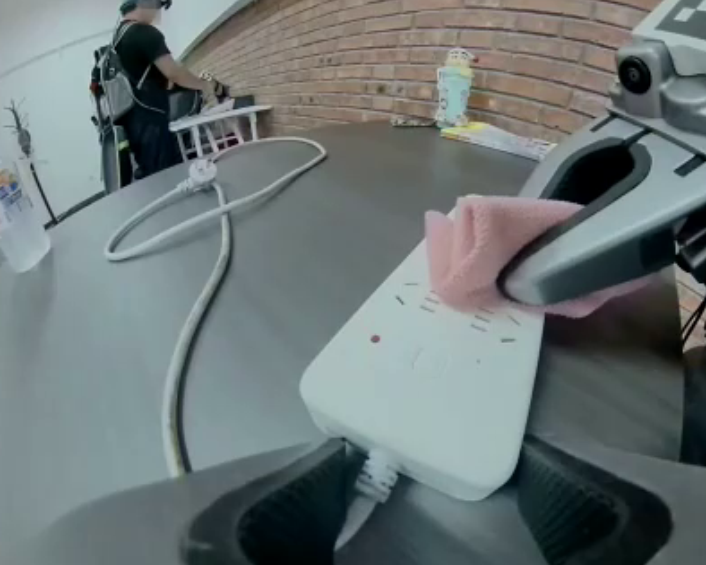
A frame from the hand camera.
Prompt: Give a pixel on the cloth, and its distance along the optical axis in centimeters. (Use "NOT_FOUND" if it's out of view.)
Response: 468,248, 10 cm

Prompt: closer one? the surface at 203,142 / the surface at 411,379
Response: surface at 411,379

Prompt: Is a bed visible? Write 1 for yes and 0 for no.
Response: 0

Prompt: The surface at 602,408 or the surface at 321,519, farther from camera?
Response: surface at 602,408

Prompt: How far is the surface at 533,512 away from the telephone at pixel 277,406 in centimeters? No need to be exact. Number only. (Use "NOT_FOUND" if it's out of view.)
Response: NOT_FOUND

